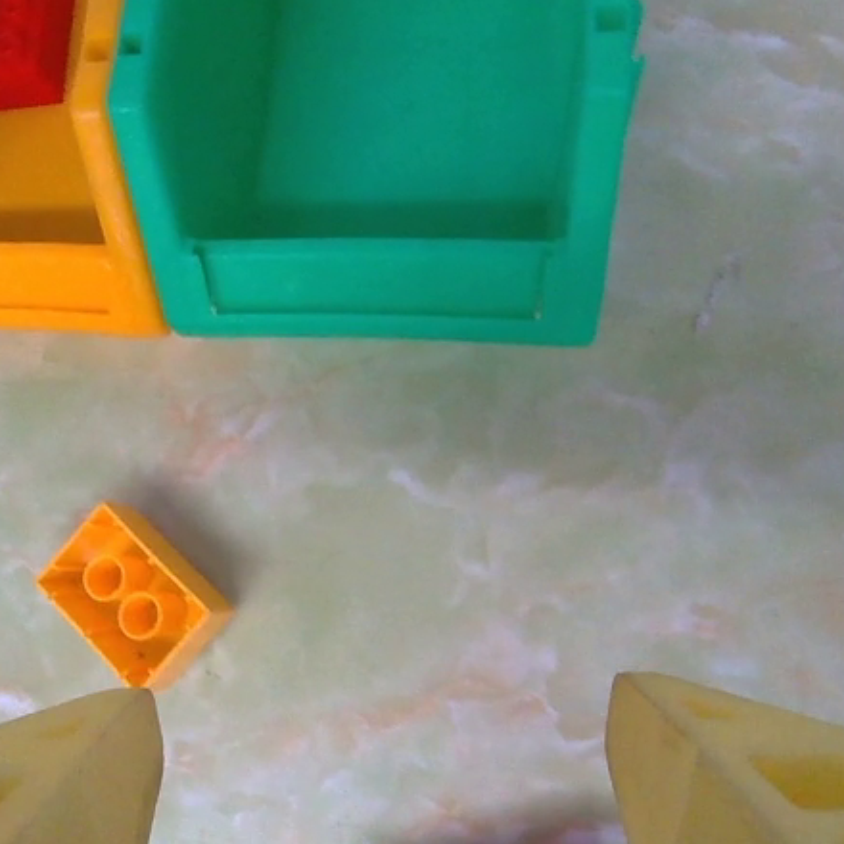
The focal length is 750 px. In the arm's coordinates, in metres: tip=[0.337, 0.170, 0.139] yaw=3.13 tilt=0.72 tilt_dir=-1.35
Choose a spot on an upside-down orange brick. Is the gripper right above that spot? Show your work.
Upside-down orange brick: at (135, 597)
Spot straight below the gripper: (471, 660)
Error right in the picture ≈ -0.093 m
Error up in the picture ≈ 0.019 m
Picture right, in the arm's axes = (cos(yaw), sin(yaw)) = (cos(3.13), sin(3.13)) = (-1.000, 0.012)
Picture up, in the arm's axes = (-sin(yaw), cos(yaw)) = (-0.012, -1.000)
Move = error right × picture right + error up × picture up = -0.093 × (-1.000, 0.012) + 0.019 × (-0.012, -1.000) = (0.093, -0.020) m
New position = tip + move = (0.337, 0.170) + (0.093, -0.020) = (0.430, 0.150) m
Distance to move = √(0.093² + (-0.020)²) = 0.095 m
Lined up (within 0.02 m)? 0.095 ≥ 0.02, so no
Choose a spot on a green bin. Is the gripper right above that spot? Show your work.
Green bin: at (373, 279)
Spot straight below the gripper: (471, 660)
Error right in the picture ≈ -0.017 m
Error up in the picture ≈ 0.099 m
Picture right, in the arm's axes = (cos(yaw), sin(yaw)) = (cos(3.13), sin(3.13)) = (-1.000, 0.012)
Picture up, in the arm's axes = (-sin(yaw), cos(yaw)) = (-0.012, -1.000)
Move = error right × picture right + error up × picture up = -0.017 × (-1.000, 0.012) + 0.099 × (-0.012, -1.000) = (0.016, -0.099) m
New position = tip + move = (0.337, 0.170) + (0.016, -0.099) = (0.353, 0.071) m
Distance to move = √(0.016² + (-0.099)²) = 0.100 m
Lined up (within 0.02 m)? 0.100 ≥ 0.02, so no
